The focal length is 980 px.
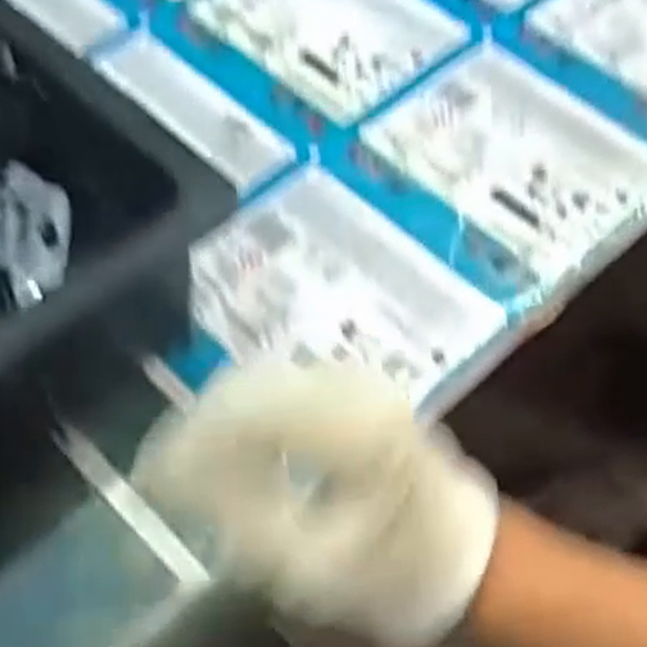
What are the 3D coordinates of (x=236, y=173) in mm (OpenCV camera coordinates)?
(-46, -79, 519)

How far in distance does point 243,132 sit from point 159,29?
0.099m

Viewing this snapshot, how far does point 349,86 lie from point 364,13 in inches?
2.43

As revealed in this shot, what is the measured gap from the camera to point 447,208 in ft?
1.652

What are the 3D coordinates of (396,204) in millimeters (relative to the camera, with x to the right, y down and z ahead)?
(38, -62, 506)

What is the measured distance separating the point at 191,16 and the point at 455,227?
0.220 metres

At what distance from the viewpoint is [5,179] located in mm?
416

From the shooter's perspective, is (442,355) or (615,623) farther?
(442,355)

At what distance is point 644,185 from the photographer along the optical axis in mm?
514

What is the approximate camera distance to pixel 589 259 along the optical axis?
48.8cm

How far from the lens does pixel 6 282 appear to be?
0.377 m

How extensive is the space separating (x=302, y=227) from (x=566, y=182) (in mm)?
143

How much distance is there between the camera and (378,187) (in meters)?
0.513

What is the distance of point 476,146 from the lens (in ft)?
1.740

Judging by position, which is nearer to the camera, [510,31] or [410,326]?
[410,326]

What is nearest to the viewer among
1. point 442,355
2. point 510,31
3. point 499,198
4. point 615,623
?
point 615,623

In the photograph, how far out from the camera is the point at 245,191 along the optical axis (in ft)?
1.679

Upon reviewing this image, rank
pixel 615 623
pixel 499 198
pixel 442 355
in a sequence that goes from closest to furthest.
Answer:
1. pixel 615 623
2. pixel 442 355
3. pixel 499 198

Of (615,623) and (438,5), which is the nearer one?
(615,623)

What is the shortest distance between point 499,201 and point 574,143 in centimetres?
6.2

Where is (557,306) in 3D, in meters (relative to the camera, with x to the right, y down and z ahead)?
(0.114, -0.008, 0.474)

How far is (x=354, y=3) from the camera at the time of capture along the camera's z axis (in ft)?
1.950

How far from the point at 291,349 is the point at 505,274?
11.3 cm
